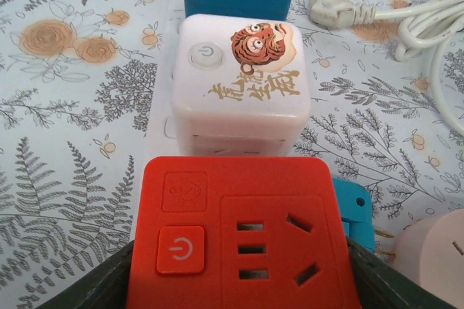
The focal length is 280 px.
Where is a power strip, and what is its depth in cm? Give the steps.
Location: (240, 247)
Edges: (136, 232), (343, 232)
Apparent size = 343 − 136 = 207 px
Physical size ≈ 5.8 cm
Depth = focal length × physical size / apparent size = 280 × 5.8 / 207 = 7.8 cm
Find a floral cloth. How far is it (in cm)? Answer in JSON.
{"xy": [64, 59], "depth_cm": 21.5}
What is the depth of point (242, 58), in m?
0.12
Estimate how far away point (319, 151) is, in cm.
20.4
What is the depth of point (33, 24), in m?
0.23
